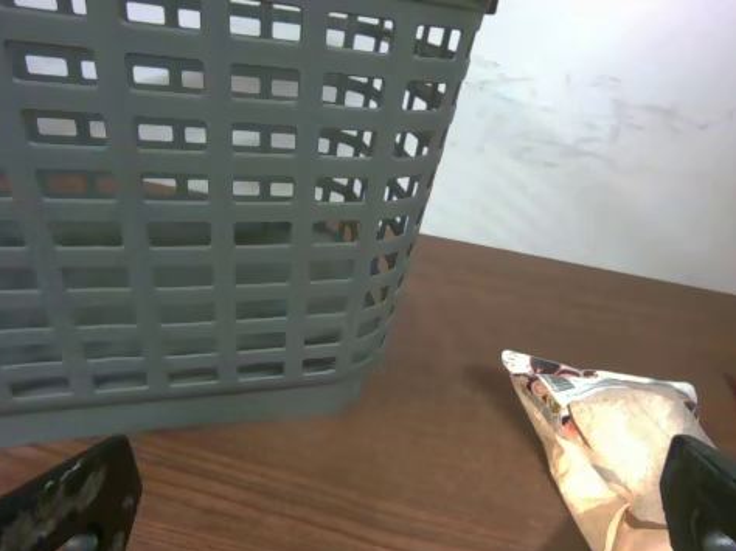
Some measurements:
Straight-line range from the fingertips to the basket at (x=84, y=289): 0.197 m.
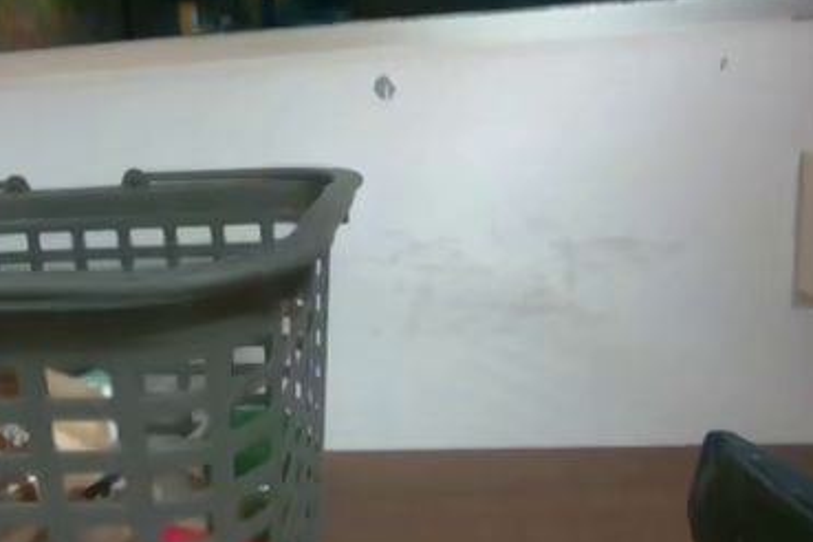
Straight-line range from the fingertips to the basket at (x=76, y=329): 0.180 m.
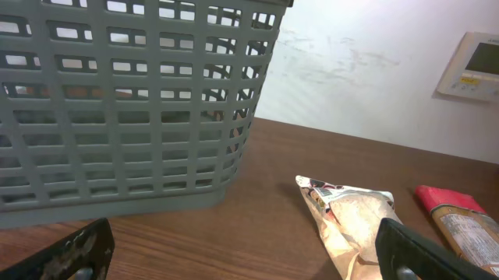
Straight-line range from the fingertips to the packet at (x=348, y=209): 0.261 m.
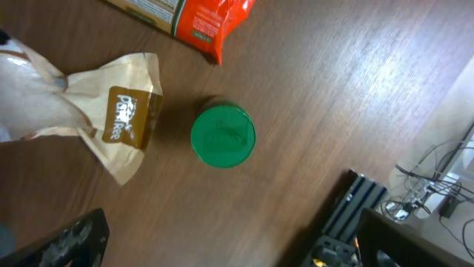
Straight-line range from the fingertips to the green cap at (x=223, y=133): 0.149 m.
